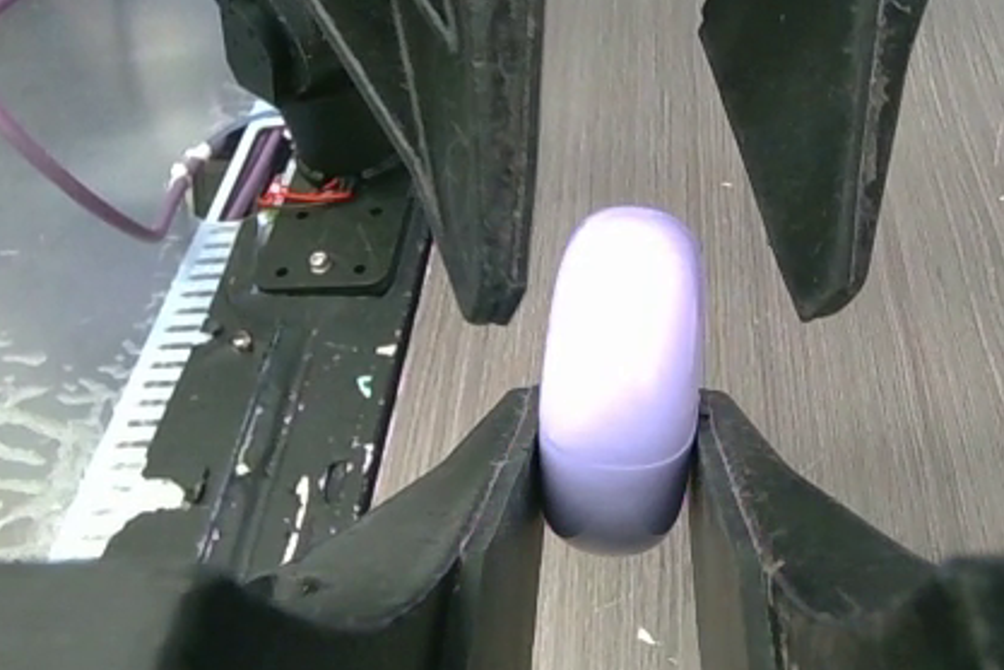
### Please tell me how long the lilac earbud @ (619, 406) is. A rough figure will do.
roughly 2 in

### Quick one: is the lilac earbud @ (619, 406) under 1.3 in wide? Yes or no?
yes

